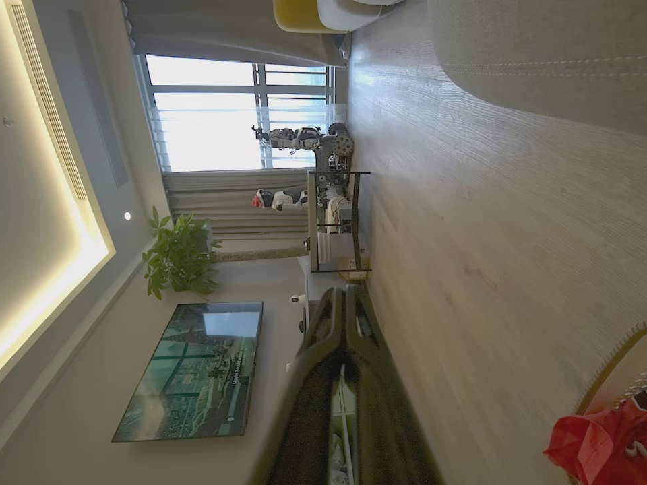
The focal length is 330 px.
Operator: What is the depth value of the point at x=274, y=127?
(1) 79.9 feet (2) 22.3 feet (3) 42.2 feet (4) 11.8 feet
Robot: 4
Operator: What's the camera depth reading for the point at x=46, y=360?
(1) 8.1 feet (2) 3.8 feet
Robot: 1
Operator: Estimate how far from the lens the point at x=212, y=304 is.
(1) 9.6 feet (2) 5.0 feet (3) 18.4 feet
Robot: 1
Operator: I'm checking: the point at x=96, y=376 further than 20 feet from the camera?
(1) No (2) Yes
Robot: 1
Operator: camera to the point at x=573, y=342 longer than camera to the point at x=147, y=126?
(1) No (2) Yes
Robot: 1
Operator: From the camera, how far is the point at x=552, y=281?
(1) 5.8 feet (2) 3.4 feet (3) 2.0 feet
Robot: 3
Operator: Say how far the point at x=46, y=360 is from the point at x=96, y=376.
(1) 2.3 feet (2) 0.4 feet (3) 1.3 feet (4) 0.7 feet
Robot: 3
